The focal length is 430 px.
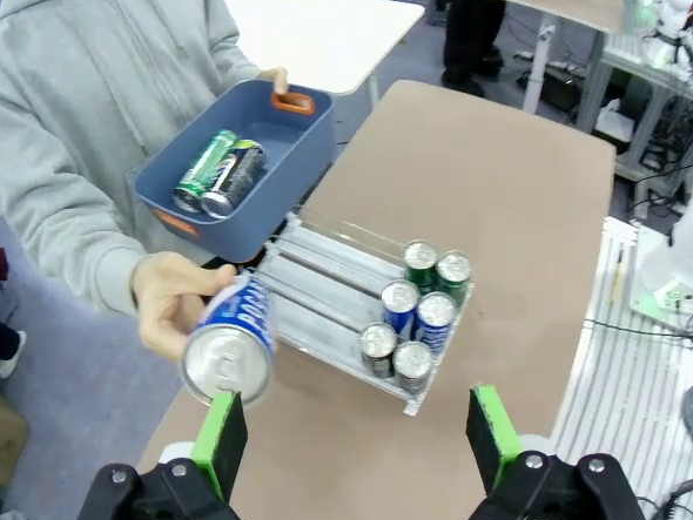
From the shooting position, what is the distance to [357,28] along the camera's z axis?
1245mm

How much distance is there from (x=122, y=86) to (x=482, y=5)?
1954mm

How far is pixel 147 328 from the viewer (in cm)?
34.1

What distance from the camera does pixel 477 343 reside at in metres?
0.678

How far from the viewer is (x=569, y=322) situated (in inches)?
26.58

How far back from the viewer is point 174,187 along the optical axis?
0.580 meters

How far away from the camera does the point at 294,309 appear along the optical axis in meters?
0.744

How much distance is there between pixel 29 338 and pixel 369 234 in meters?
2.059

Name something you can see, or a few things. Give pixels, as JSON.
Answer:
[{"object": "held can", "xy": [228, 353]}]

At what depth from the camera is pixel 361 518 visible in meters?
0.555

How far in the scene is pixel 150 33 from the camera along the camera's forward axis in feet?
1.690

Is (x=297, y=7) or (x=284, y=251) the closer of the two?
(x=284, y=251)

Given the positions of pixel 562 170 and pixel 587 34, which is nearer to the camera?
pixel 562 170

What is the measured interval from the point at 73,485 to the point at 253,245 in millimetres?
1684

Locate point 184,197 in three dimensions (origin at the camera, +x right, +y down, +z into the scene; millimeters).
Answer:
(-229, -88, 567)

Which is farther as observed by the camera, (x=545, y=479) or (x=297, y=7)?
(x=297, y=7)

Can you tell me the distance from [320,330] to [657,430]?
724mm

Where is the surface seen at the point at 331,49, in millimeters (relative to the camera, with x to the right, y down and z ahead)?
(-48, -643, 1189)
